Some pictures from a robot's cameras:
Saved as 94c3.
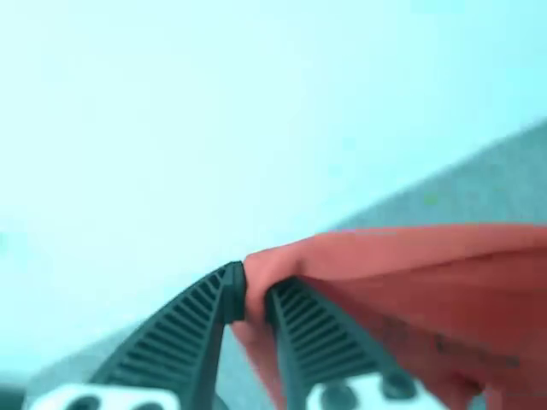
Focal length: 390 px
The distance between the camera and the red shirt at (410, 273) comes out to 14 cm.
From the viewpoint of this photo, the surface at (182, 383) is 8 cm away.
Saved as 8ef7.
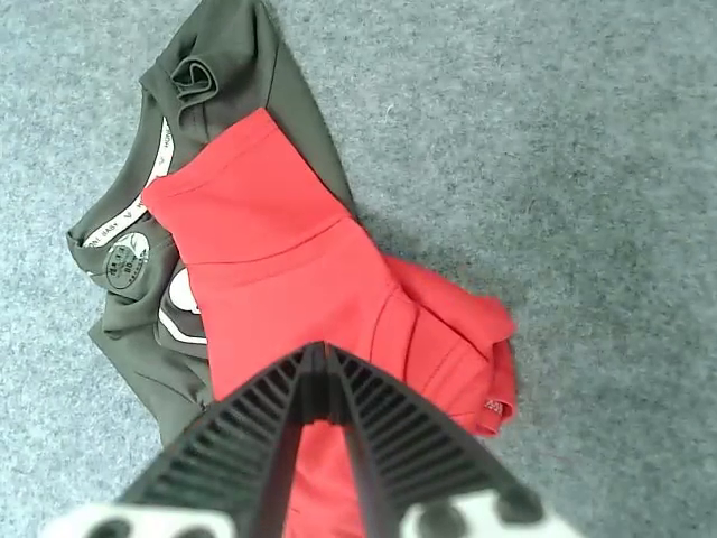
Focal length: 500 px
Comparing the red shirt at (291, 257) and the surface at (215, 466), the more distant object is the red shirt at (291, 257).
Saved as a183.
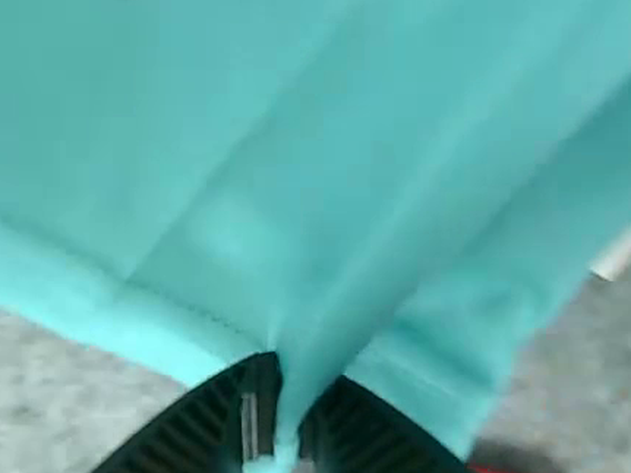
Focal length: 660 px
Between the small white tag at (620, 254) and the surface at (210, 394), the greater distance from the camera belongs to the small white tag at (620, 254).
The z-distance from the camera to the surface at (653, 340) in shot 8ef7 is 28 cm.
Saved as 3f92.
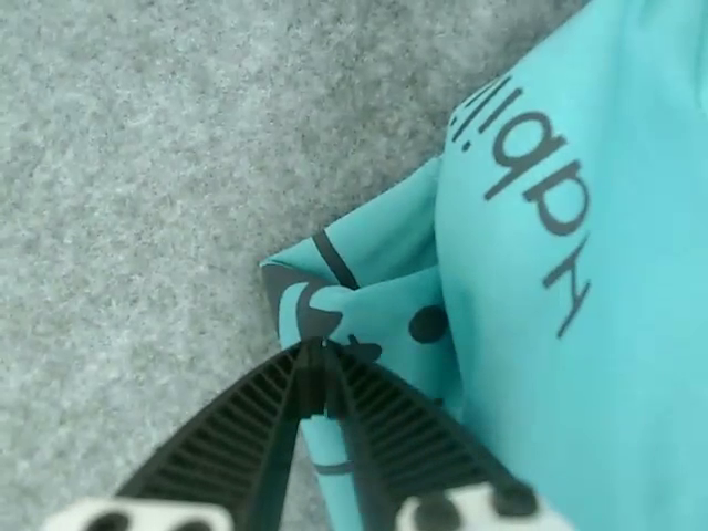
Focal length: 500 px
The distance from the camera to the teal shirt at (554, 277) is 10 cm.
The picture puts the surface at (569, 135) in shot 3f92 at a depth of 10 cm.
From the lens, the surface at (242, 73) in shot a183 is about 13 cm away.
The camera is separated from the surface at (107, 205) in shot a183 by 13 cm.
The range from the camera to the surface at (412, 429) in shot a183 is 11 cm.
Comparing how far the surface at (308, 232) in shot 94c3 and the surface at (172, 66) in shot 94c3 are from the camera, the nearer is the surface at (172, 66) in shot 94c3.
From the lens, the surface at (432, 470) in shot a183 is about 10 cm away.
